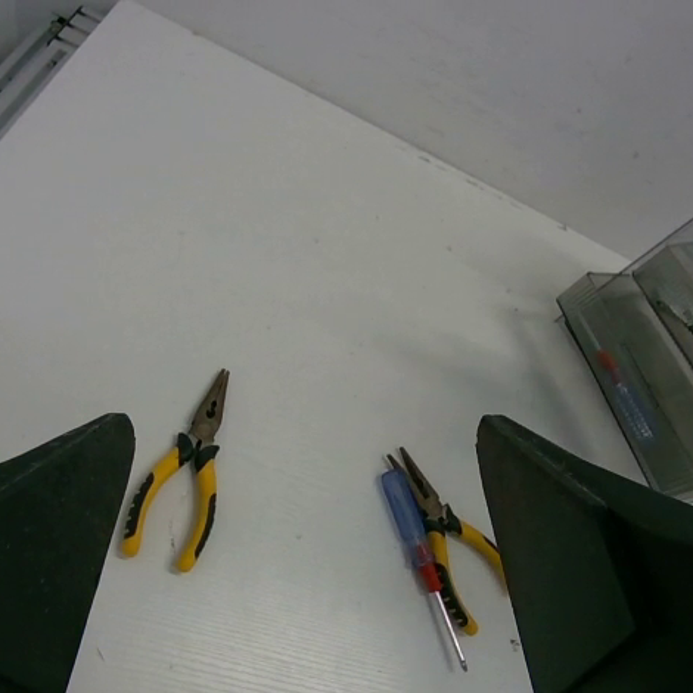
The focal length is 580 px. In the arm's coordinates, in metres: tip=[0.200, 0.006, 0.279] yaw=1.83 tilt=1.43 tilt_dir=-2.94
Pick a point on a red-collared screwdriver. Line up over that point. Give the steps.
Red-collared screwdriver: pixel (397, 490)
Where the gripper would land: (153, 592)
Offset right in the picture ≈ 0.187 m
Offset up in the picture ≈ 0.090 m
Picture right, in the arm's axes = (cos(yaw), sin(yaw)) = (cos(1.83), sin(1.83)) = (-0.256, 0.967)
Picture up, in the arm's axes = (-sin(yaw), cos(yaw)) = (-0.967, -0.256)
Move = offset right * picture right + offset up * picture up = 0.187 * (-0.256, 0.967) + 0.090 * (-0.967, -0.256) = (-0.135, 0.158) m
Goal = tip + move = (0.200, 0.006) + (-0.135, 0.158) = (0.065, 0.164) m
Length of the move = sqrt((-0.135)^2 + 0.158^2) = 0.208 m
Lined up before moving (within 0.02 m)? 0.208 >= 0.02, so no
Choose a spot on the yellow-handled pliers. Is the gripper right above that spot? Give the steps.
Yellow-handled pliers: pixel (196, 448)
Where the gripper would land: (153, 592)
Offset right in the picture ≈ 0.017 m
Offset up in the picture ≈ 0.103 m
Picture right, in the arm's axes = (cos(yaw), sin(yaw)) = (cos(1.83), sin(1.83)) = (-0.256, 0.967)
Picture up, in the arm's axes = (-sin(yaw), cos(yaw)) = (-0.967, -0.256)
Move = offset right * picture right + offset up * picture up = 0.017 * (-0.256, 0.967) + 0.103 * (-0.967, -0.256) = (-0.104, -0.010) m
Goal = tip + move = (0.200, 0.006) + (-0.104, -0.010) = (0.096, -0.004) m
Length of the move = sqrt((-0.104)^2 + (-0.010)^2) = 0.104 m
Lined up (within 0.02 m)? 0.104 >= 0.02, so no
